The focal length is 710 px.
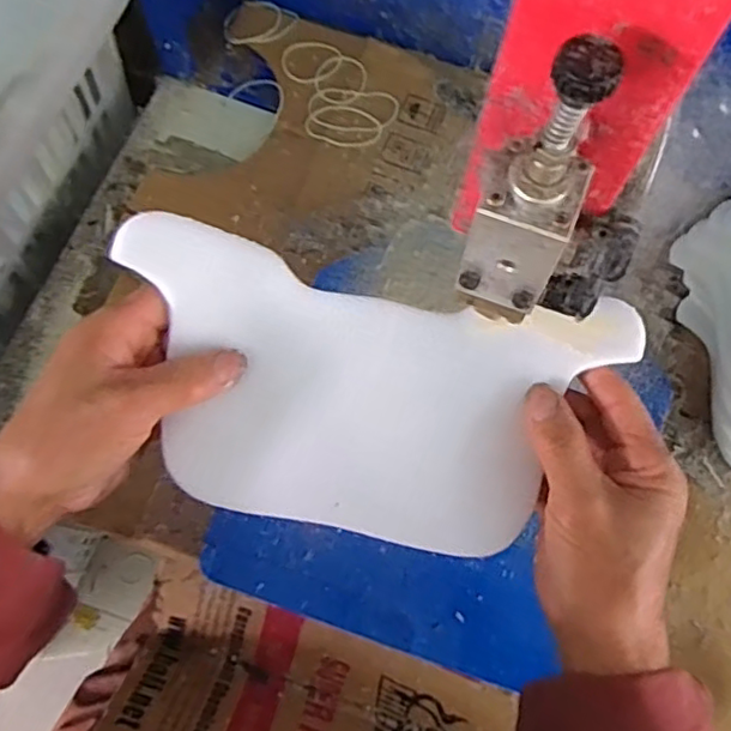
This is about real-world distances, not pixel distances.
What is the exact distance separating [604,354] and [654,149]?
0.360ft

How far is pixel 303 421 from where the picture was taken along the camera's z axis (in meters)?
0.358

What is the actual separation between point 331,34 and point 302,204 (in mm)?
175

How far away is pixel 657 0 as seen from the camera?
0.635ft

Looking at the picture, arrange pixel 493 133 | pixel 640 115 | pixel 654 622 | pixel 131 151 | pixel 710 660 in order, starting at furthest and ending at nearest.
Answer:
pixel 131 151 > pixel 710 660 > pixel 654 622 > pixel 493 133 > pixel 640 115

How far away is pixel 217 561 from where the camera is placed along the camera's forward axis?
51.0 cm

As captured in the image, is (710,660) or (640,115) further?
(710,660)

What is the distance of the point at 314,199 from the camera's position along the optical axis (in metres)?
0.610

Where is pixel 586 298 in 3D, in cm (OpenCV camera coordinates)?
(9.6, -2.9, 30.9)

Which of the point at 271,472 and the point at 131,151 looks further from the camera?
the point at 131,151

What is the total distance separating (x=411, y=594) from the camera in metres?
0.509

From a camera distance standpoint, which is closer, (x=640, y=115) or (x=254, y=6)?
(x=640, y=115)

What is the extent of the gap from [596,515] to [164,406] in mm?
205

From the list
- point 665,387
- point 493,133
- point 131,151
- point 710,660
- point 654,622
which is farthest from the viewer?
point 131,151

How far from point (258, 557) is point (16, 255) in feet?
1.068

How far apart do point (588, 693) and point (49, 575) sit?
262 millimetres

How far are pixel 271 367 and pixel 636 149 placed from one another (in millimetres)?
198

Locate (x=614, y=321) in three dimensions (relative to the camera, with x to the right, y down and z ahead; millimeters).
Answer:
(123, -22, 352)

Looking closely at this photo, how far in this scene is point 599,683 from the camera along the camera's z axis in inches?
12.65

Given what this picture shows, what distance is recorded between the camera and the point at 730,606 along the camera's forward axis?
0.515 meters

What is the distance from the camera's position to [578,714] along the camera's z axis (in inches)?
13.00

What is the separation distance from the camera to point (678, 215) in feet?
1.920

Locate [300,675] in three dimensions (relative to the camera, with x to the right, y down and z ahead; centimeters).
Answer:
(-5.1, 24.1, 55.5)
